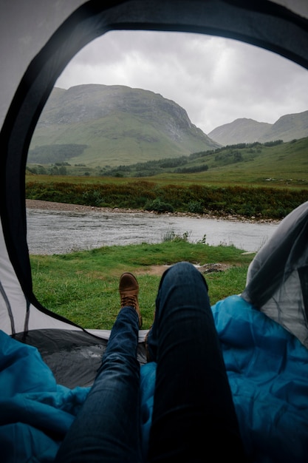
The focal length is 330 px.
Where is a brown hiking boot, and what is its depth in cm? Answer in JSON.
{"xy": [130, 293], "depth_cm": 143.0}
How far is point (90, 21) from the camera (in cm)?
112.3
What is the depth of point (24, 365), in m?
1.061
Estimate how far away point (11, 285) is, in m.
1.320
